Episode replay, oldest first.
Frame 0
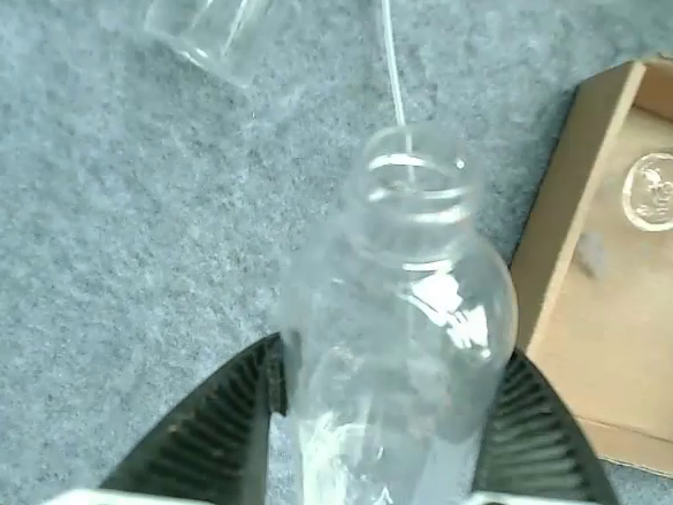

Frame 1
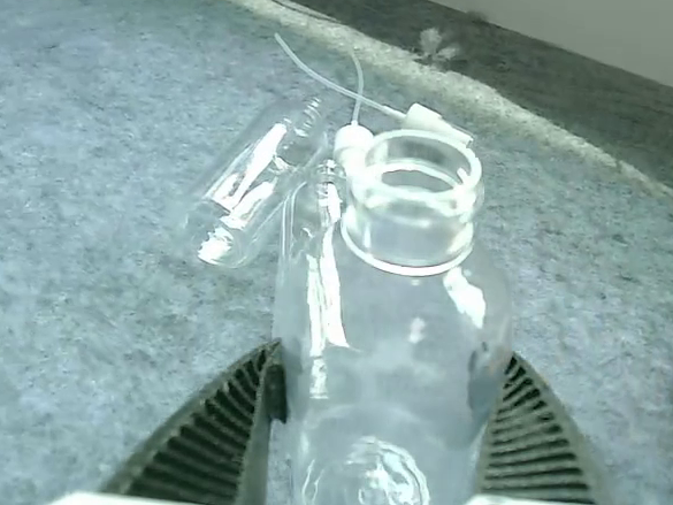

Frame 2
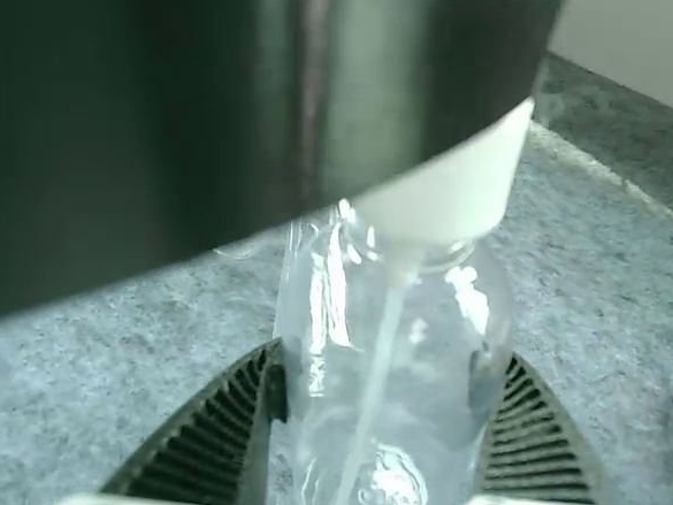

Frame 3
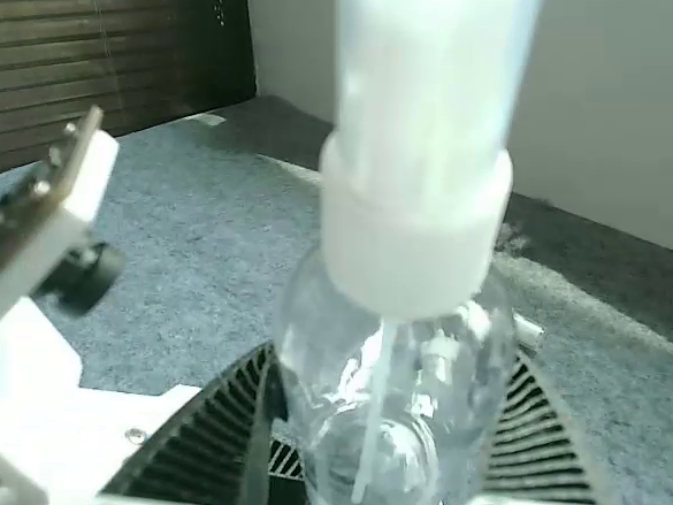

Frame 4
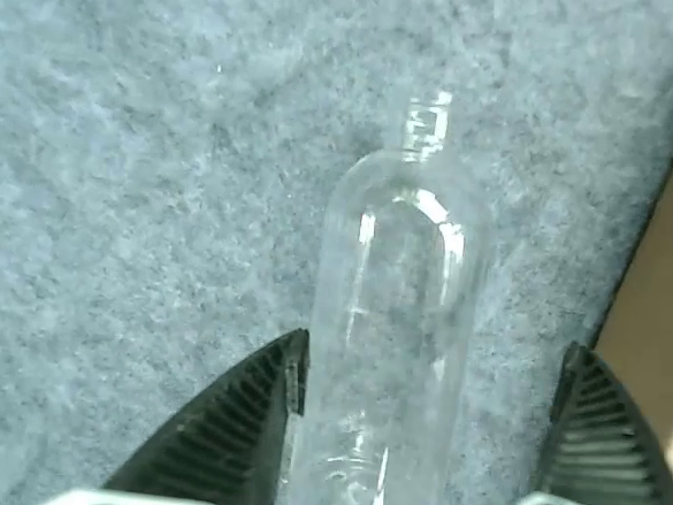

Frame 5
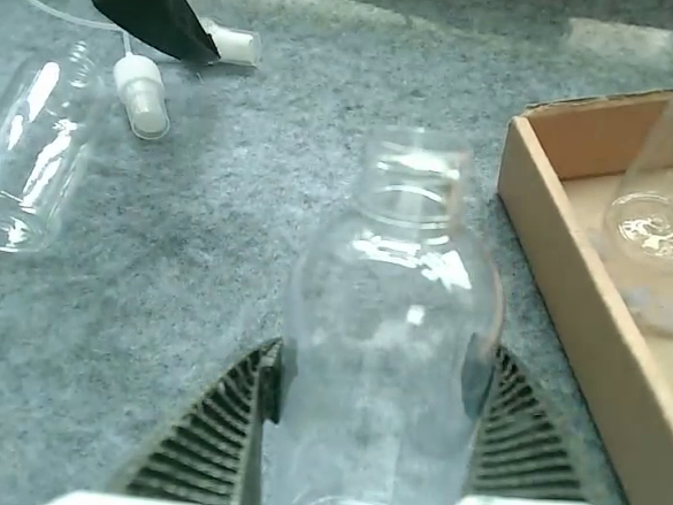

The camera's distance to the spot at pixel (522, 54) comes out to 11 inches.
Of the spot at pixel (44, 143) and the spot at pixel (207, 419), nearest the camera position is the spot at pixel (207, 419).
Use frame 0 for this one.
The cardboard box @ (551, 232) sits 8 inches from the camera.
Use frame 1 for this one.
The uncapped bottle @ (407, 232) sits 4 inches from the camera.
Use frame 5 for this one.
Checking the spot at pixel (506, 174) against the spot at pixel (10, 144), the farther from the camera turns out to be the spot at pixel (10, 144).
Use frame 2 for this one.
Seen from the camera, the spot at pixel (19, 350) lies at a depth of 8 inches.
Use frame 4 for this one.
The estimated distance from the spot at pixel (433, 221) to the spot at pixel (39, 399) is 5 inches.
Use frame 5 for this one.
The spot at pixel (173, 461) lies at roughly 3 inches from the camera.
